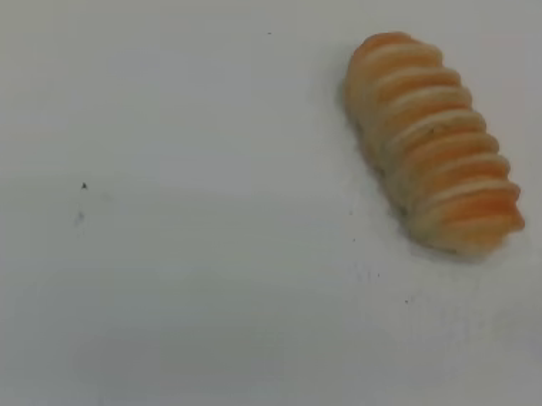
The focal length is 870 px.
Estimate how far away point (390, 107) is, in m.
0.489
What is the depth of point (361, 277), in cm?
48.3
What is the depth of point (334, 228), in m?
0.497
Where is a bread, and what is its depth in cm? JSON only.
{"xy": [427, 144], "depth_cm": 47.2}
